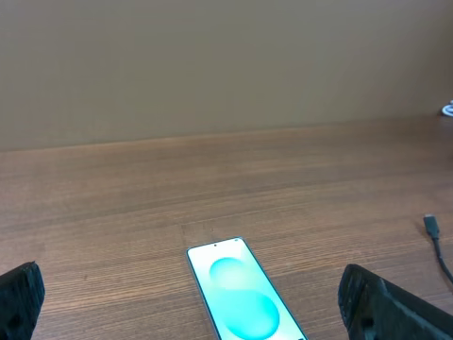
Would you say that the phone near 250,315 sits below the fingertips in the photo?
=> yes
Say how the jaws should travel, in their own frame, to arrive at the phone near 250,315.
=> 0.049 metres to the right, 0.161 metres down, 0.115 metres forward
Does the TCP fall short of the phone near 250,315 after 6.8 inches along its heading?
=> no
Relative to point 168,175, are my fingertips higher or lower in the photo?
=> lower
